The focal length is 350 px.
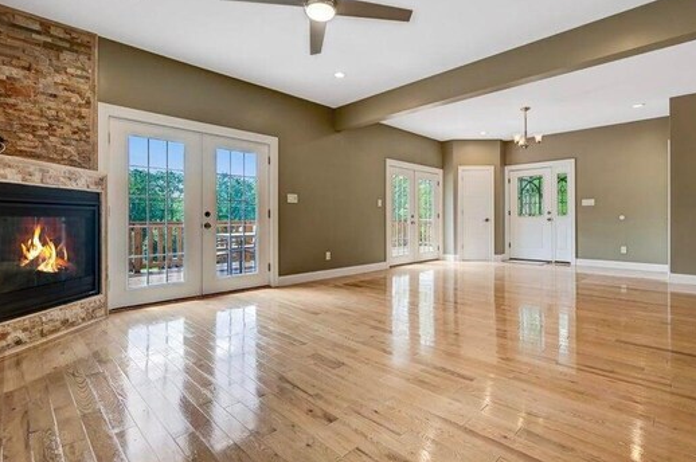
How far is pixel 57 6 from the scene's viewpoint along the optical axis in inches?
128

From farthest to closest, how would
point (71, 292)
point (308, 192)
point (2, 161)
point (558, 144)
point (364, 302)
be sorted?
point (558, 144) → point (308, 192) → point (364, 302) → point (71, 292) → point (2, 161)

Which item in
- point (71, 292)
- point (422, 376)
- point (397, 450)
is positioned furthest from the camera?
point (71, 292)

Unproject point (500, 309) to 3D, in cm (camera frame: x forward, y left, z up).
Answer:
(383, -172, -87)

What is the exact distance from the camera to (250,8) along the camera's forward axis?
3.08m

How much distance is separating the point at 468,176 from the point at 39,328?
7.67m

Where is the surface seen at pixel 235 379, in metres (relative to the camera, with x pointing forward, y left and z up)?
(2.38, 0.70, -0.94)

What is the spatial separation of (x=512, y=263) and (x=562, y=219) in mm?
1461

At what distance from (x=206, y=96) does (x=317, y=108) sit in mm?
1795

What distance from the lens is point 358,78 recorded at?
15.1 ft

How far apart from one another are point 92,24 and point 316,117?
2.97m

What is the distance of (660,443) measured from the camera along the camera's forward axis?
5.03 feet

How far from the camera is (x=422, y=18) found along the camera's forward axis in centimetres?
309

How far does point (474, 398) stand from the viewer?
2.01 metres

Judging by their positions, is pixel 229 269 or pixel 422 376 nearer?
pixel 422 376

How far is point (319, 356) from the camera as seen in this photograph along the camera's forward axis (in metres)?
2.71

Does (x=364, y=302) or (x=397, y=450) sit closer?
(x=397, y=450)

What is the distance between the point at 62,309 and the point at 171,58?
2902 mm

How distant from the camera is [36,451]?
1.73m

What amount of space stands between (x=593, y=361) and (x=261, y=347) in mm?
2487

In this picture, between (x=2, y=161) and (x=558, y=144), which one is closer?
(x=2, y=161)

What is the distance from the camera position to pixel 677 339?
2762 millimetres

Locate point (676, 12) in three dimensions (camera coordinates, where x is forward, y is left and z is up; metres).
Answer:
(2.56, -2.71, 1.80)
